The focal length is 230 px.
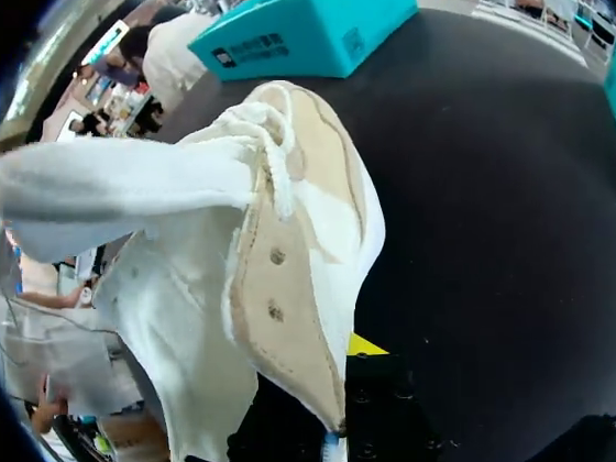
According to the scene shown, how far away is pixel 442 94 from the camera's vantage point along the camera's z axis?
0.194m

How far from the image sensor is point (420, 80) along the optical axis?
8.33 inches

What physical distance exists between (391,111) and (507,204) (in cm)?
15.1

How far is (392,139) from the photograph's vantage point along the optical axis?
8.04 inches

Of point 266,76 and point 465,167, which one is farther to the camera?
point 266,76

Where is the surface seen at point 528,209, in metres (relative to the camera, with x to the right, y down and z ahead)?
(0.182, -0.022, 0.128)

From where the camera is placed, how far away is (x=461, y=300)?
139 millimetres

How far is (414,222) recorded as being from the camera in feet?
0.567

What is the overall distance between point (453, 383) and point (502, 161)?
7.73 inches

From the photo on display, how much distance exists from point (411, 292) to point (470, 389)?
97 mm

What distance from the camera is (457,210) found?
15.9 cm

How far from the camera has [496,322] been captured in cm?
12.0

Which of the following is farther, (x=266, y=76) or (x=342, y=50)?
(x=266, y=76)

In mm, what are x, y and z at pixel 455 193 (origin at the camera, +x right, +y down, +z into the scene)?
(122, -34, 163)

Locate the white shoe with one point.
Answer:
[266,251]

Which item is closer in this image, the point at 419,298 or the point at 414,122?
the point at 419,298

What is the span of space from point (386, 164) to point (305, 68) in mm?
210

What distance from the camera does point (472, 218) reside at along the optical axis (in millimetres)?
151
